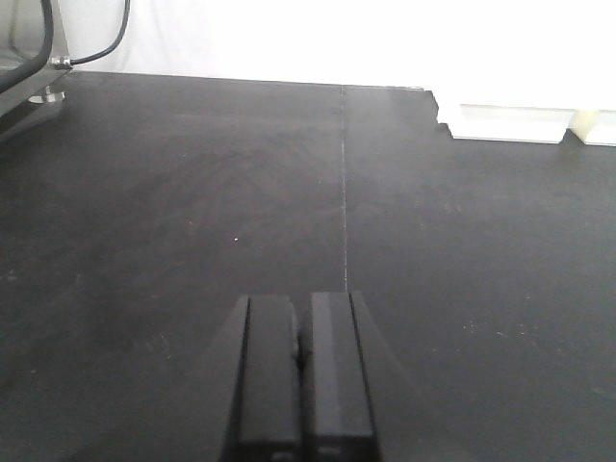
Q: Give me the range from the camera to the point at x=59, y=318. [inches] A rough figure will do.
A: 13
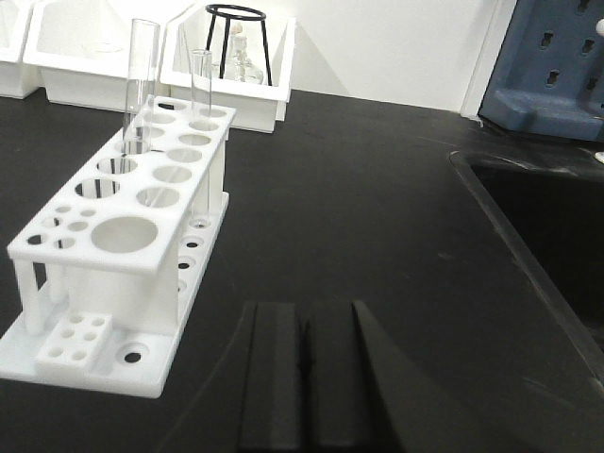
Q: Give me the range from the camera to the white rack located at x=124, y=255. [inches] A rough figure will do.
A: 9
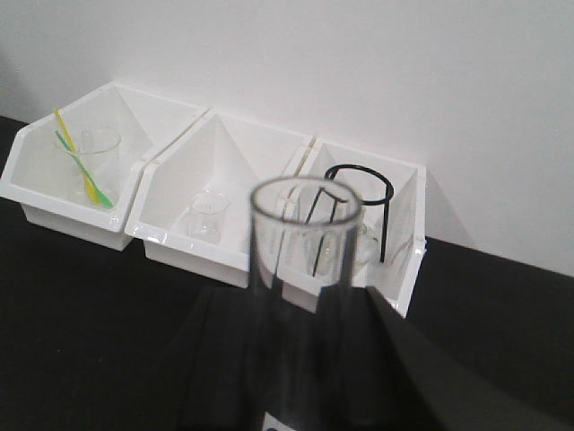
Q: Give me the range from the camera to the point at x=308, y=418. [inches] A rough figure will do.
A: 4
